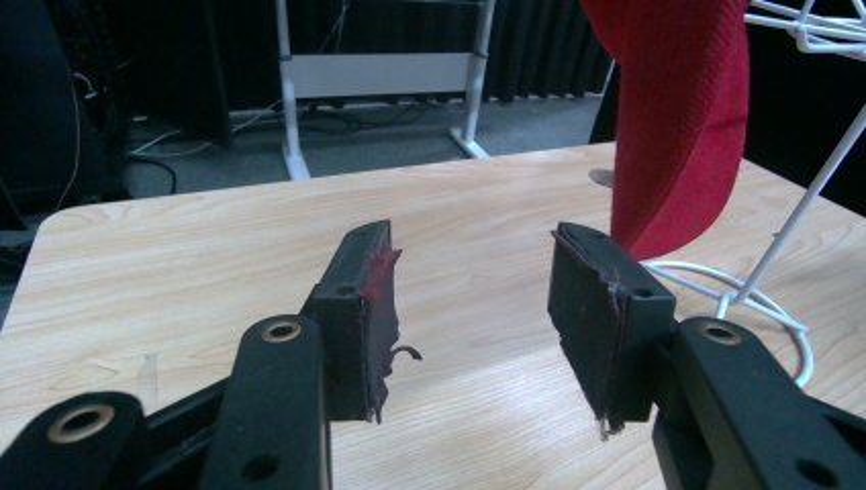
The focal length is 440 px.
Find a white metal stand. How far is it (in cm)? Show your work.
Location: (319, 76)
Edges: (282, 89), (480, 89)
Size in the image = 480 - 282 = 198 px
Actual size ≈ 74.7 cm
Depth = focal length · actual size / size in the image = 440 · 74.7 / 198 = 166.0 cm
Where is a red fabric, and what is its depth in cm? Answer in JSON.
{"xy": [672, 39], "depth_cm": 10.4}
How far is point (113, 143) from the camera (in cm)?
141.1
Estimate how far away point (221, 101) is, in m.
1.38
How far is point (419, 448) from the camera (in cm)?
23.1
